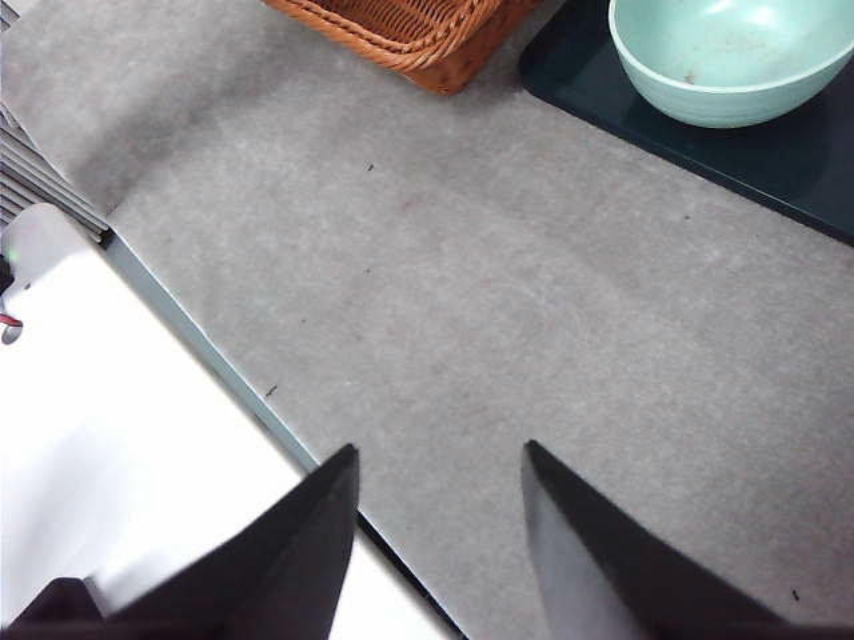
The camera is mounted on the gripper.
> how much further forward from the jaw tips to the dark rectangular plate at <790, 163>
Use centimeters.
About 20.9 cm
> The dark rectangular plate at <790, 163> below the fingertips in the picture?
No
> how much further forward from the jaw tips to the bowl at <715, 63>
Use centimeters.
About 26.5 cm
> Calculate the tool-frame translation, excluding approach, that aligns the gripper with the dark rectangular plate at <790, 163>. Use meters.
Right by 0.178 m, up by 0.035 m
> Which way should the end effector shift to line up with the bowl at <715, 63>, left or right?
Right
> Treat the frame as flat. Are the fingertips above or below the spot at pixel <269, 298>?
Below
